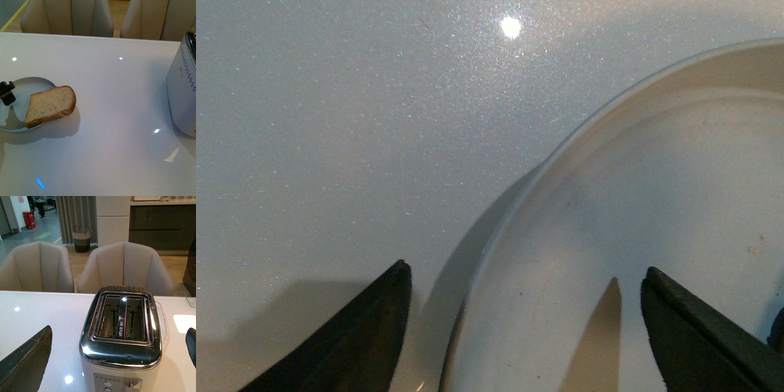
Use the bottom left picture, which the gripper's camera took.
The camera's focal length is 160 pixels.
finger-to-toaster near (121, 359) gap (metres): 0.185
